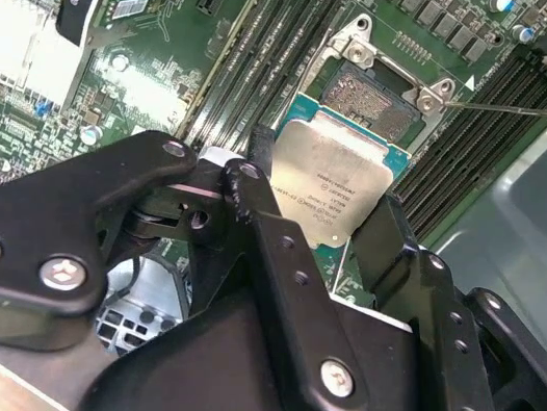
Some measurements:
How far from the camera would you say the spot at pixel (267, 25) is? 203 millimetres.
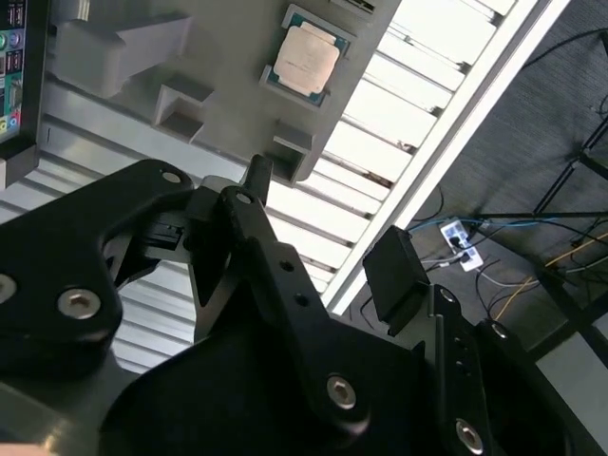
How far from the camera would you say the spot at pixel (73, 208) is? 78 millimetres.
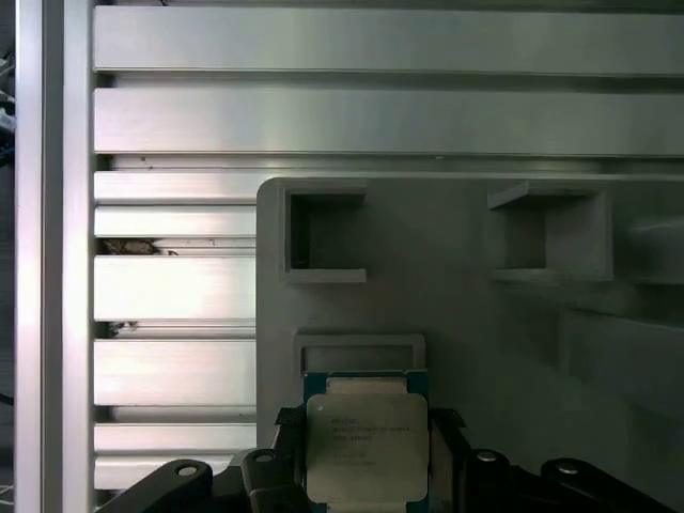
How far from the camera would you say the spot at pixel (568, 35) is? 203 millimetres.
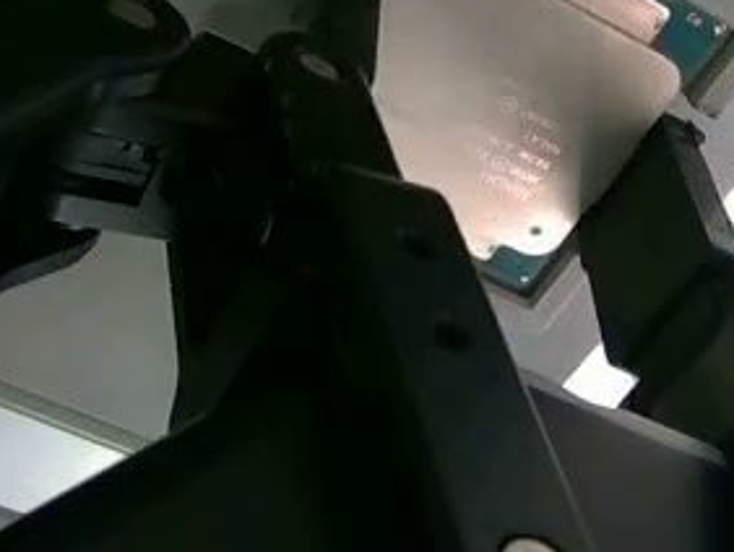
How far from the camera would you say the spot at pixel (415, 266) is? 85 millimetres.
